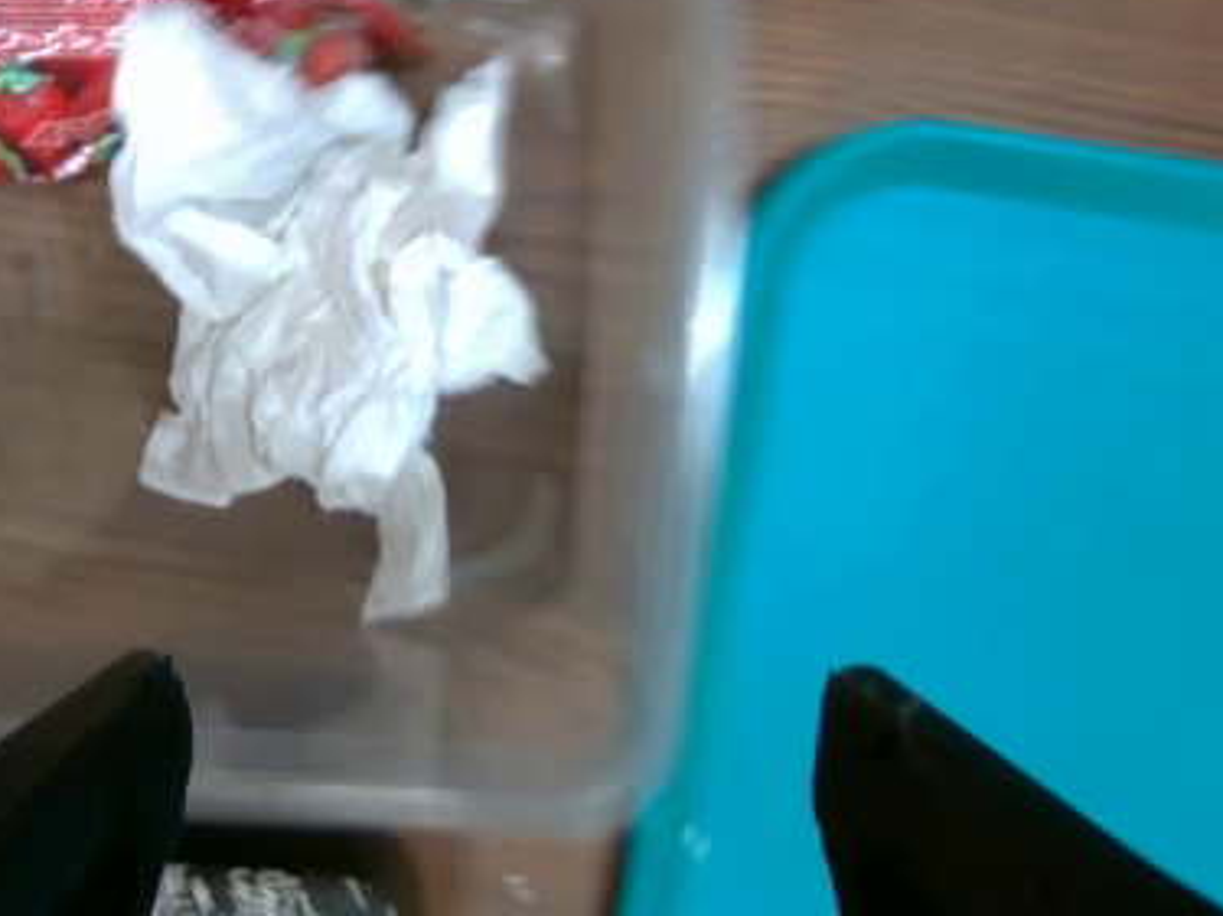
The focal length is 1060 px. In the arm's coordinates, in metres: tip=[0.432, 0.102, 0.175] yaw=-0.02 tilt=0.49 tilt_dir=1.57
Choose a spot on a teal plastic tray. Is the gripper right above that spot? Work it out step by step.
Teal plastic tray: pixel (1136, 493)
Going straight down, the gripper lands at: (506, 489)
Error right in the image ≈ 0.161 m
Error up in the image ≈ 0.000 m
Image right, in the arm's axes = (cos(yaw), sin(yaw)) = (cos(-0.02), sin(-0.02)) = (1.000, -0.020)
Image up, in the arm's axes = (-sin(yaw), cos(yaw)) = (0.020, 1.000)
Move = error right * image right + error up * image up = 0.161 * (1.000, -0.020) + 0.000 * (0.020, 1.000) = (0.161, -0.003) m
Target = tip + move = (0.432, 0.102) + (0.161, -0.003) = (0.593, 0.099) m
Distance to move = sqrt(0.161^2 + (-0.003)^2) = 0.161 m
Lined up (within 0.02 m)? 0.161 >= 0.02, so no
